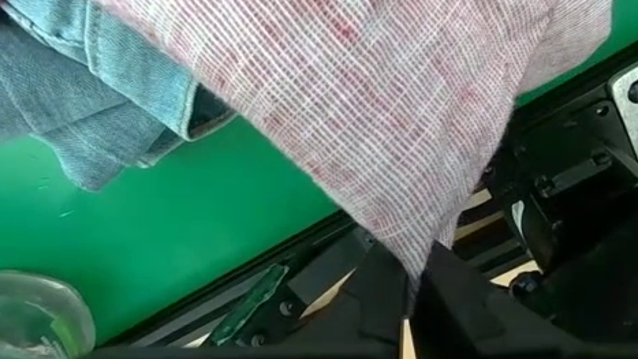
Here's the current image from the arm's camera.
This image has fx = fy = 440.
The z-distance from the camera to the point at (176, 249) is 269 mm.
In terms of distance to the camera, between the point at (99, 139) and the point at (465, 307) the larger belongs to the point at (99, 139).
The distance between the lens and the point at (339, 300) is 69 mm.
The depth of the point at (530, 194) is 184 mm.
